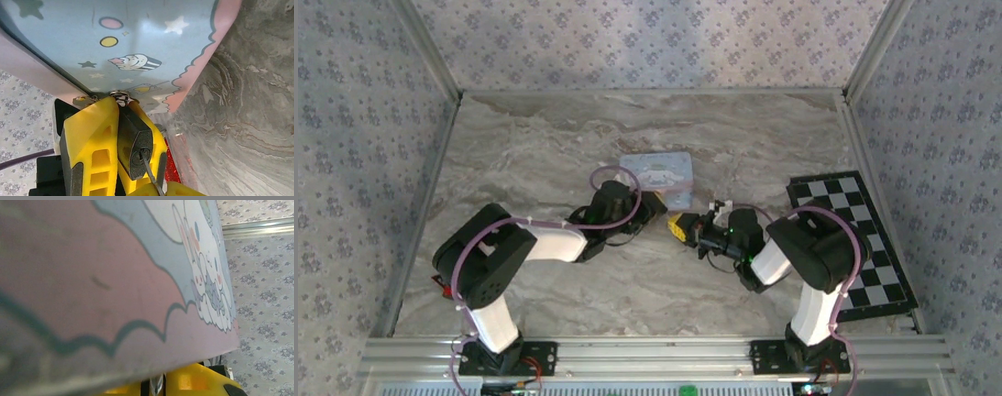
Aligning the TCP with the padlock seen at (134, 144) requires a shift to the left.
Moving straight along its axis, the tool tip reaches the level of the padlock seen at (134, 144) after 2.1 cm.
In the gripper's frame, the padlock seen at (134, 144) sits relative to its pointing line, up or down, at 1.4 cm up.
